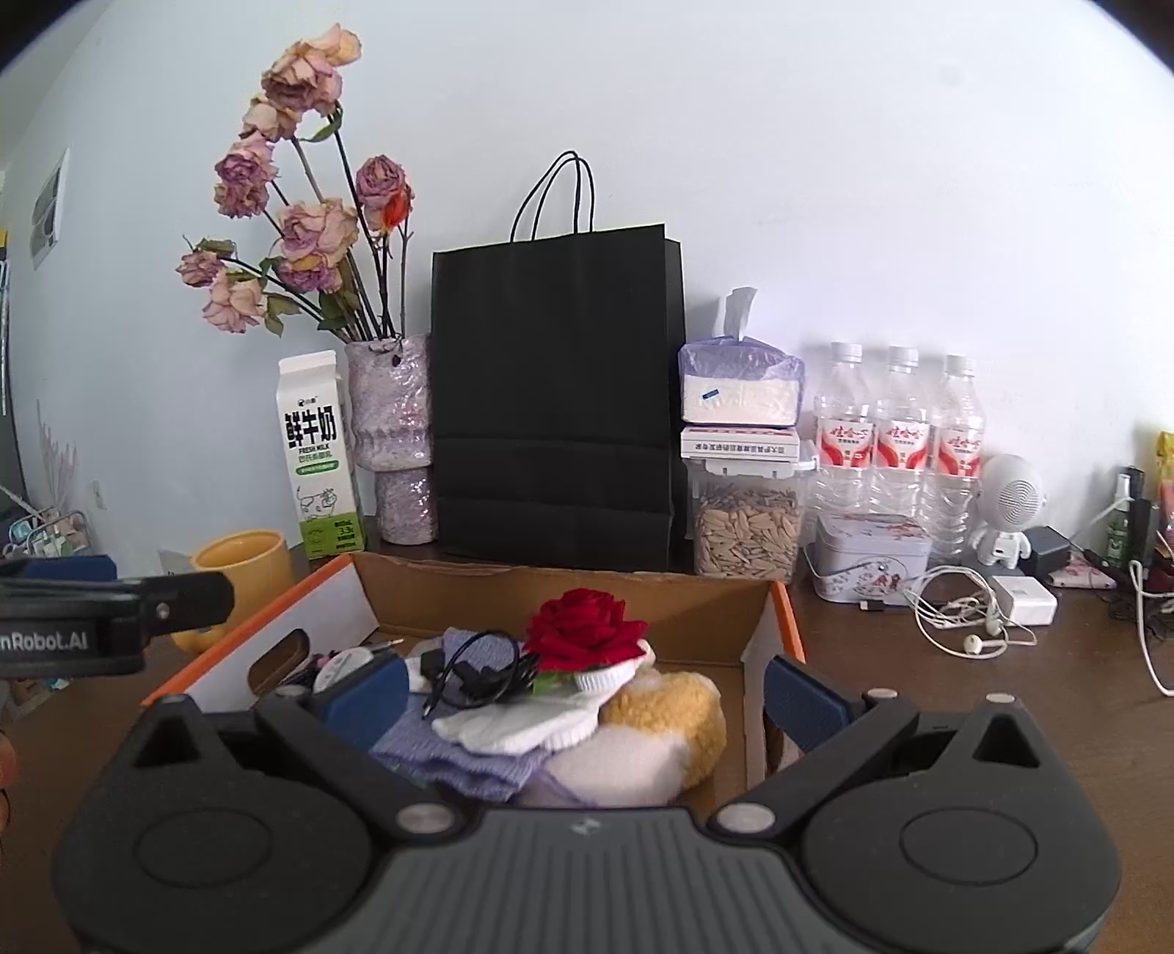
Please tell me how long the dark red rose @ x=580, y=630 is. In centimetres, please. No need to be exact. 5 centimetres
What's the minimum gripper opening that fits around the dark red rose @ x=580, y=630, in centimetres? No need to be exact. 4 centimetres
How far would I have to move to get from the yellow mug @ x=263, y=558 to the milk carton @ x=315, y=455 in a straight line, in centimetres? No need to be exact. 19 centimetres
What's the z-distance of the yellow mug @ x=263, y=558 from the camera, in centimetres? No need to be exact. 40 centimetres
Which one's nearer, the milk carton @ x=315, y=455 or the box @ x=723, y=630? the box
